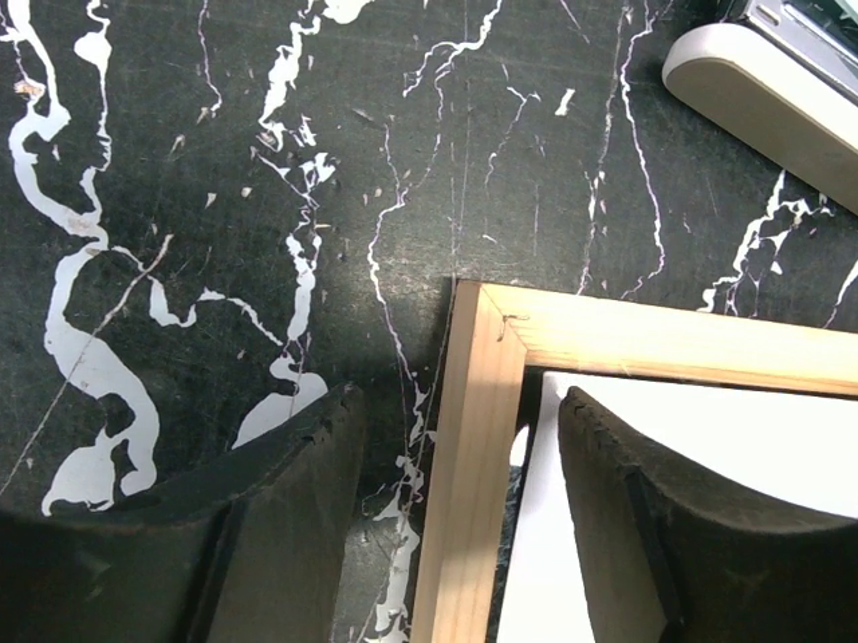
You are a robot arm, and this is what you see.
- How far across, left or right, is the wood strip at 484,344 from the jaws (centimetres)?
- Right by 0.6 centimetres.
